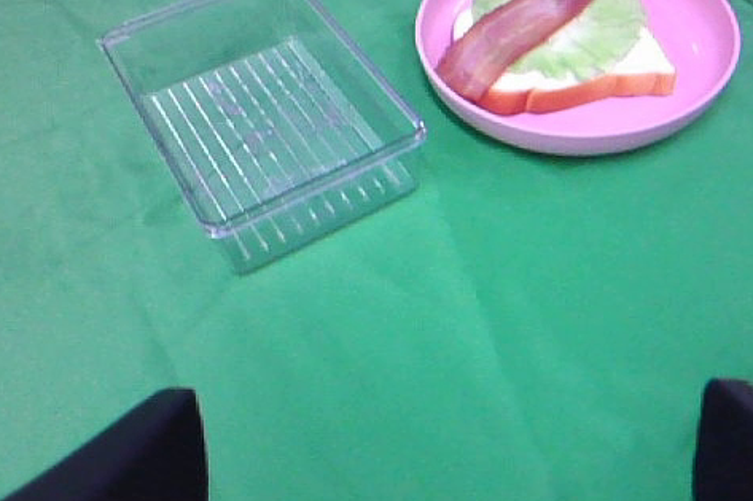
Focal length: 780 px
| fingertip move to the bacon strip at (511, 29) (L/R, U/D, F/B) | 5 cm right, 1 cm up and 43 cm forward |
